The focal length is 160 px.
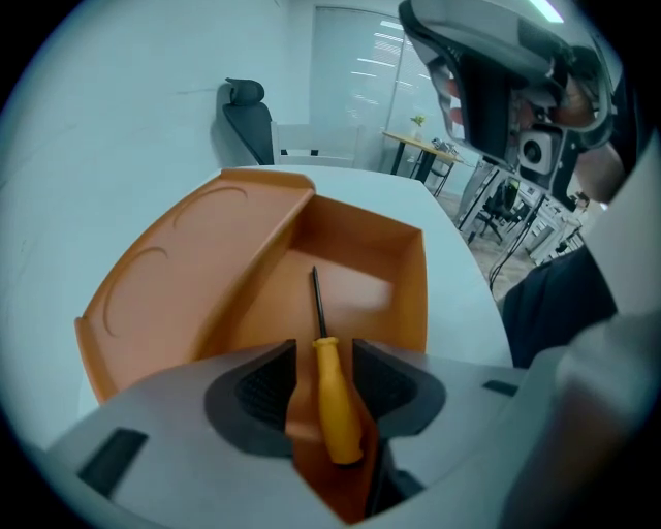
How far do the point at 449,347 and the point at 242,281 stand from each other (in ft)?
0.653

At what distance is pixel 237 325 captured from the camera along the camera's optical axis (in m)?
0.119

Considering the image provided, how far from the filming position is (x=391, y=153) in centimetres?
198.6

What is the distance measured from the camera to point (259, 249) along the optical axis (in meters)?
0.104

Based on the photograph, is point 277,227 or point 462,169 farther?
point 462,169

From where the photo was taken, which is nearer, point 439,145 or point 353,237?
point 353,237

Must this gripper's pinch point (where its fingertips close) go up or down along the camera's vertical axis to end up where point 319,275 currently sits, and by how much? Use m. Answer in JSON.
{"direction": "up", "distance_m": 0.042}

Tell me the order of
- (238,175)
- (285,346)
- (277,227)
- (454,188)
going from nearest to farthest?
(285,346)
(277,227)
(238,175)
(454,188)

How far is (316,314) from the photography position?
0.137 m

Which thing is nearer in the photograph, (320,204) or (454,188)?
(320,204)

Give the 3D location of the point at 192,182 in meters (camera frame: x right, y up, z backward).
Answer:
(-0.609, 0.369, -0.512)

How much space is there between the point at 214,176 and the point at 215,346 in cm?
47.0

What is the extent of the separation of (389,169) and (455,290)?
2.684 m

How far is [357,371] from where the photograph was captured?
0.099 meters

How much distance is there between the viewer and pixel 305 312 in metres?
0.137

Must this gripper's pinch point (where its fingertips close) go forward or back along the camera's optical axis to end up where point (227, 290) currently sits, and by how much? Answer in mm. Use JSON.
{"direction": "back", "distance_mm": 26}

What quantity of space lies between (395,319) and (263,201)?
16.9 centimetres

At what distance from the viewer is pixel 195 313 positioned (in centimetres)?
7.2

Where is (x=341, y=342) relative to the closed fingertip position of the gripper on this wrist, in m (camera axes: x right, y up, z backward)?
(0.002, -0.012, -0.014)

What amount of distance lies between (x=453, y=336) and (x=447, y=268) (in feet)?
0.325

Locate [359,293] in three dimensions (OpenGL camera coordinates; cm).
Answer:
(3.0, -2.9, -15.2)

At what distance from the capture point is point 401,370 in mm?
63

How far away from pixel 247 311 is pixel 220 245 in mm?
64

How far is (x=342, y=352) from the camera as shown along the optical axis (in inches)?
4.68

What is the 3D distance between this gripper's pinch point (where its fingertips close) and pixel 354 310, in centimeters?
3.7

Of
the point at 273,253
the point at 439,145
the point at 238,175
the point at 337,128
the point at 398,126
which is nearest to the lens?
the point at 273,253

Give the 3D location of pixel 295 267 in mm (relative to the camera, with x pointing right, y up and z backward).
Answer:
(-36, -2, -164)
